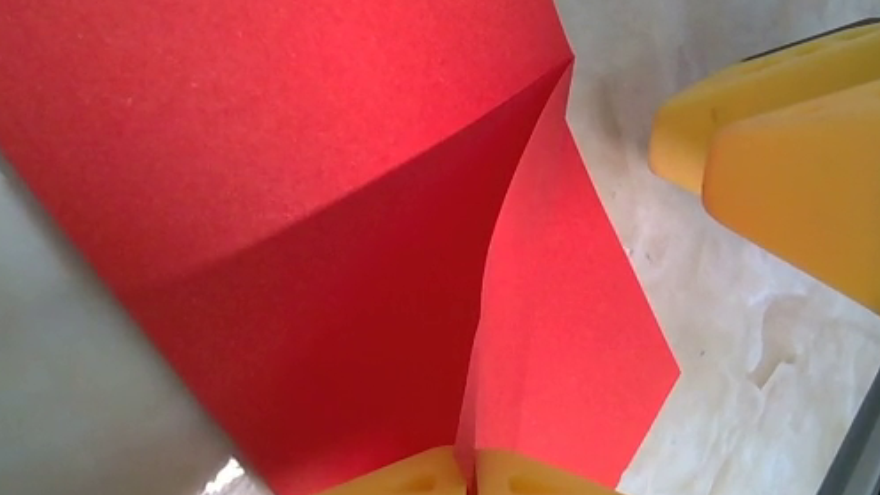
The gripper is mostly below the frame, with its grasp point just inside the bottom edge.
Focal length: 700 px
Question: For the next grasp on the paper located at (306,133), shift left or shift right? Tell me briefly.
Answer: I'd say left.

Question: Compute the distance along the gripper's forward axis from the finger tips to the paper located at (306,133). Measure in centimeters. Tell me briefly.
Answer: Around 3.6 cm to go.

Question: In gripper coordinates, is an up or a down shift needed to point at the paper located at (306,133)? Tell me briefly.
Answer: It's up.

